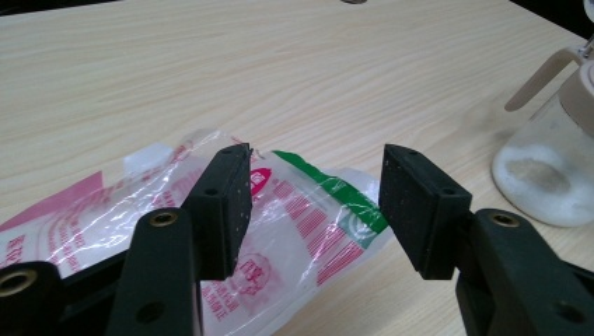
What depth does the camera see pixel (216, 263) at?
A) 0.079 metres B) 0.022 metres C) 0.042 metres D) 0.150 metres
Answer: A
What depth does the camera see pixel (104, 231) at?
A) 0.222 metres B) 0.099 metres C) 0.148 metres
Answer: C
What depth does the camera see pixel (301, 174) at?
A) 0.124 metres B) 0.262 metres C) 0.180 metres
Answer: C
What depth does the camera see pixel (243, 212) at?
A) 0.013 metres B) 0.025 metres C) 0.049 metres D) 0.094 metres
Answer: D
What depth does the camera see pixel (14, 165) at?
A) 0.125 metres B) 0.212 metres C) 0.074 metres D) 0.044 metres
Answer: B
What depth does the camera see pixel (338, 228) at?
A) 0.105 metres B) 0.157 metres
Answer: B
